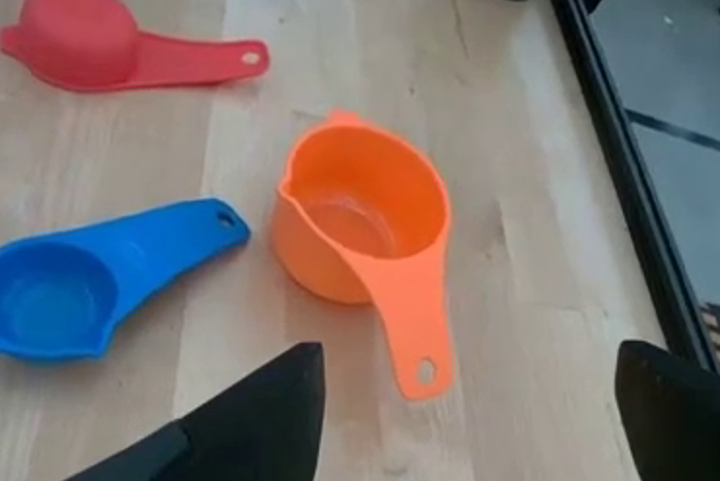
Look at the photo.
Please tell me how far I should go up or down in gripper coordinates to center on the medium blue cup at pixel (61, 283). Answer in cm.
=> down 4.5 cm
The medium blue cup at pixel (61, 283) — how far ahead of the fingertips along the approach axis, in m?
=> 0.145 m
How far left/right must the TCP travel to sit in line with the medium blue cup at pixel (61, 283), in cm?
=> left 15.5 cm
